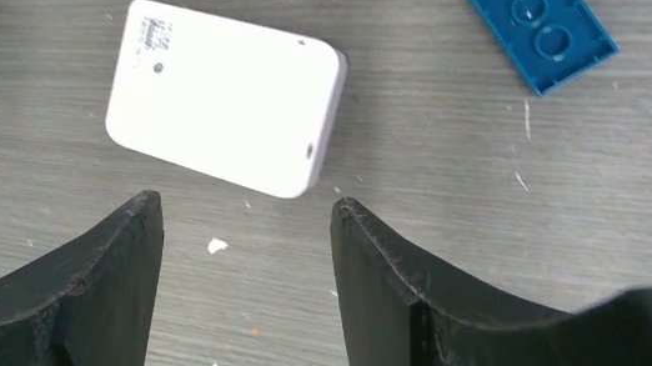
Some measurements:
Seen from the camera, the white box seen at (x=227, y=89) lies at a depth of 24 cm.
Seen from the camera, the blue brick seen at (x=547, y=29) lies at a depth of 21 cm.
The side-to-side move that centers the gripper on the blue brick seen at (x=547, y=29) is 12 cm to the right.
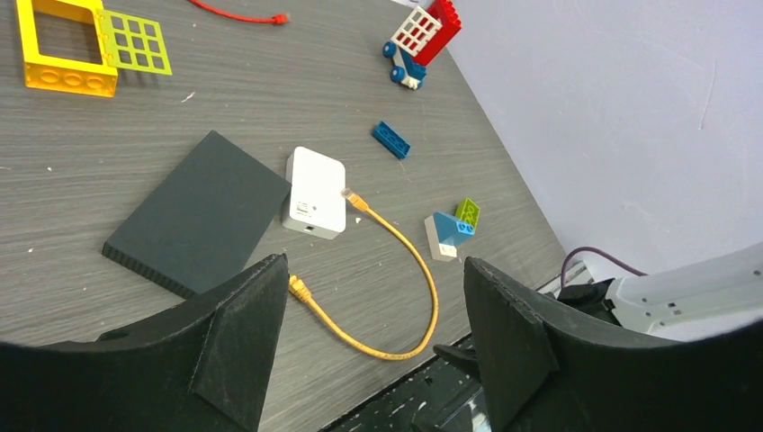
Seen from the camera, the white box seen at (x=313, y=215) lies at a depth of 43 cm.
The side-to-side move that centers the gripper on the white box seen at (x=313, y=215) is 7 cm to the left.
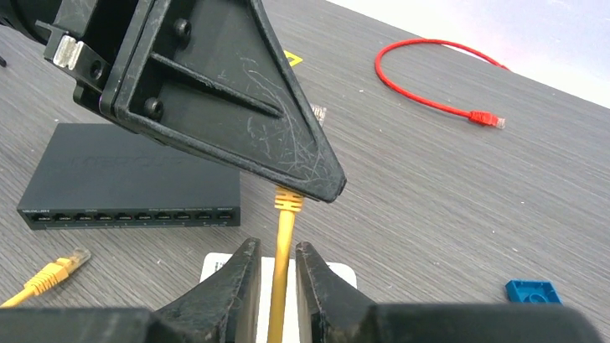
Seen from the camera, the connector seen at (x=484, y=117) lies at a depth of 41 cm.
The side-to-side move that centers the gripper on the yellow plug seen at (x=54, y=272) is 15 cm to the left.
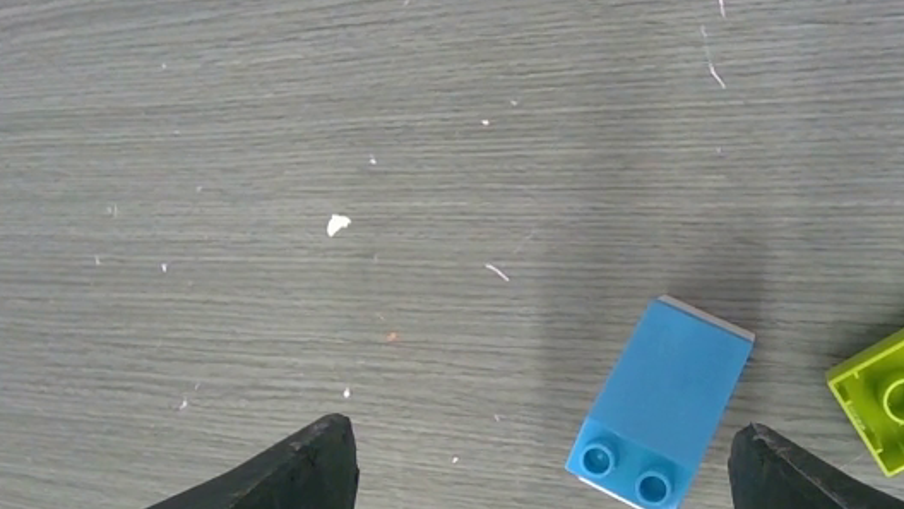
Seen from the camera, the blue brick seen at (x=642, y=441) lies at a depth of 19 cm.
